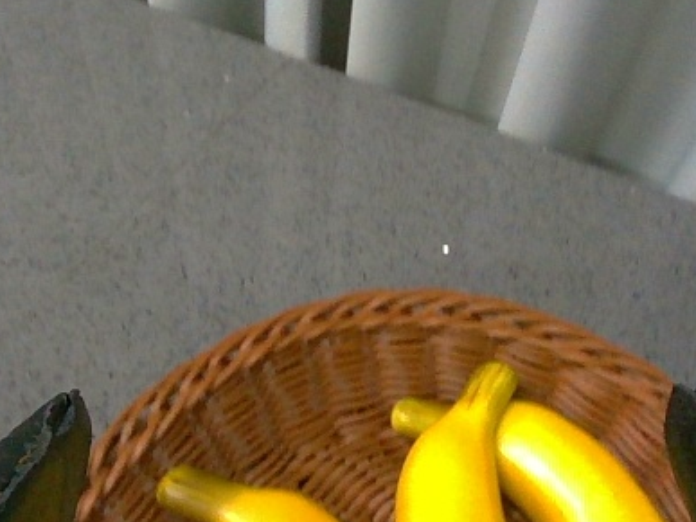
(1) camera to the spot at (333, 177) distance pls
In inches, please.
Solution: 17.0 in
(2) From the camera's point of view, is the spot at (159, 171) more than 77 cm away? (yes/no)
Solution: no
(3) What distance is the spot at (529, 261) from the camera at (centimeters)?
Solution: 39.6 cm
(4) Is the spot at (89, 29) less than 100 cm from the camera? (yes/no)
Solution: yes
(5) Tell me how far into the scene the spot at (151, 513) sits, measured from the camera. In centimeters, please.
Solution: 25.8 cm
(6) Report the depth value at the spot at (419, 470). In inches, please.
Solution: 10.2 in
